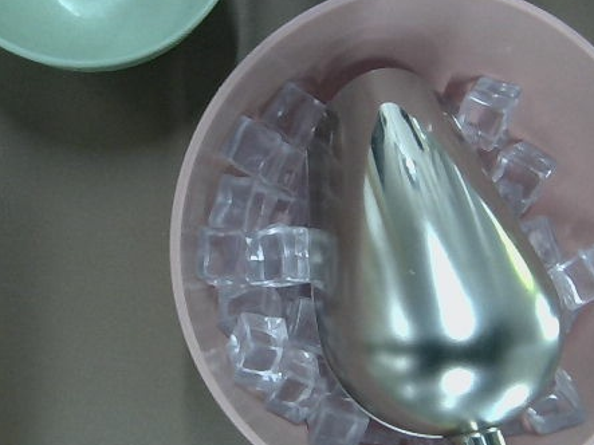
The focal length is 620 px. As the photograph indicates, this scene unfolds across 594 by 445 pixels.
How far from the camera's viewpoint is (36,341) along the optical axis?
0.30 m

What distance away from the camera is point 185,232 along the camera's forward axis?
22.9 centimetres

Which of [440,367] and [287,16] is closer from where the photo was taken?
[440,367]

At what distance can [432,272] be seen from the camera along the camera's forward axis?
0.24 m

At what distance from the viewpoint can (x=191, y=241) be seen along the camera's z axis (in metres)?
0.24

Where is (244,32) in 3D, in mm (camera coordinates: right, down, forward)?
(-27, -98, 325)

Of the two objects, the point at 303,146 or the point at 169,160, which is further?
the point at 169,160

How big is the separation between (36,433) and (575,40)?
0.30 m

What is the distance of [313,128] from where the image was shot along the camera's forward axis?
27.5 cm

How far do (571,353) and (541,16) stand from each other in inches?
5.66

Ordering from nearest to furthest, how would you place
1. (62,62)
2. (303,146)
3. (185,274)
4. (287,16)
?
(185,274) < (62,62) < (303,146) < (287,16)

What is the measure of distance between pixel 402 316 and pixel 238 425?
0.07 meters

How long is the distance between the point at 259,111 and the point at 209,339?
10.0cm

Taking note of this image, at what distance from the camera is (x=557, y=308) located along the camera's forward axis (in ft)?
0.79

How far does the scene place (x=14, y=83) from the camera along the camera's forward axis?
0.987 ft

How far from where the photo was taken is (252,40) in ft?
1.07

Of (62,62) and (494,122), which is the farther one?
(494,122)

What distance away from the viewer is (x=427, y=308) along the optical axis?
23.2 centimetres

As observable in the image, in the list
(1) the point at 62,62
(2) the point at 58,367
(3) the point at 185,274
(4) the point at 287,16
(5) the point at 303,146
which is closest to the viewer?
(3) the point at 185,274

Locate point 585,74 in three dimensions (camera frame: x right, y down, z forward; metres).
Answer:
(0.117, -0.060, 0.264)

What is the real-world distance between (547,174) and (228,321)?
0.16 metres

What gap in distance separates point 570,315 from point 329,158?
128mm

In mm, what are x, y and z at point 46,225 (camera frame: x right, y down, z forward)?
(-124, 2, 300)
